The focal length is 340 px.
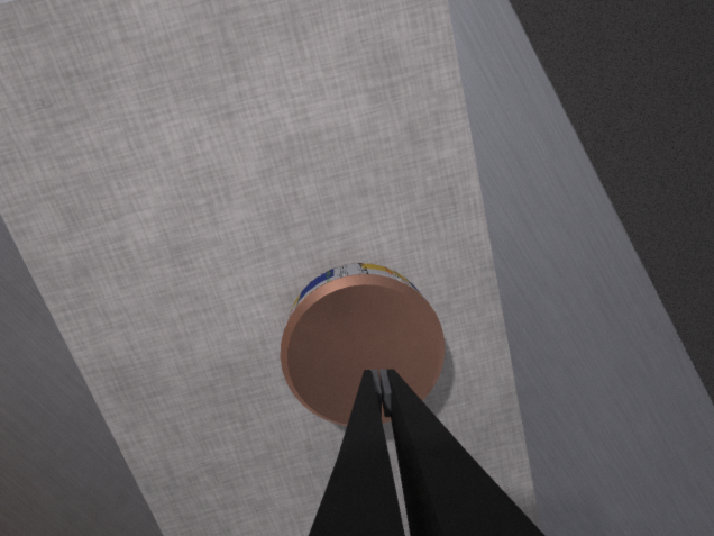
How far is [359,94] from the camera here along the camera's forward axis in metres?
0.177

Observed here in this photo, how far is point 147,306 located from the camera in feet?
0.635

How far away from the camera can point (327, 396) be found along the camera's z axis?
0.175 metres

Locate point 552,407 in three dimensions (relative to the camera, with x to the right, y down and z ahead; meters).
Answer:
(0.130, 0.093, 0.229)

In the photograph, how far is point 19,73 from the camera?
164 millimetres

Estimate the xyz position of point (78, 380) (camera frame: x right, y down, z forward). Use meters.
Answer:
(-0.166, 0.067, 0.202)

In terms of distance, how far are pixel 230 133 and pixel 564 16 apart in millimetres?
1086

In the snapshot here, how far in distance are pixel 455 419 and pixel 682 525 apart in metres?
0.207

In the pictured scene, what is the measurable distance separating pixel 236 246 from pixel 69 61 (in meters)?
0.117

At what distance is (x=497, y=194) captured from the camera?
0.640 ft

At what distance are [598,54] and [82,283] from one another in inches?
47.65

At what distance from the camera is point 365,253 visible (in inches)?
7.71

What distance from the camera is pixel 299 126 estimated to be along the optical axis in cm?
17.8

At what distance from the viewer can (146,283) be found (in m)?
0.191
